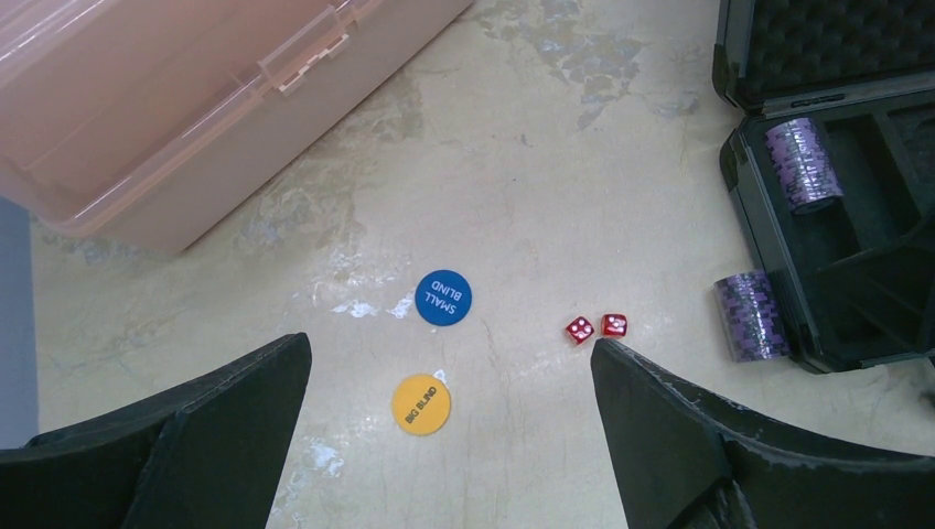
How far is the red die at pixel (x=579, y=330) from the end effector fingertips in centimetres? Roughly is fine. Don't use digits. twenty-six centimetres
The blue disc at pixel (x=442, y=291) sideways from the fingers: how far in centimetres? Roughly is fine. Don't use digits. left two centimetres
Is the case at pixel (x=826, y=61) to your left, gripper-wise? (yes/no) no
Along the approach axis only, how far from the fingertips to the blue disc at pixel (x=442, y=291) in centimetres? Roughly is fine. Don't use digits. eighteen centimetres
Along the approach vector, what's the offset from the TCP to the case at pixel (x=826, y=61) in centimetres? Roughly is fine. Don't use digits. thirty-one centimetres
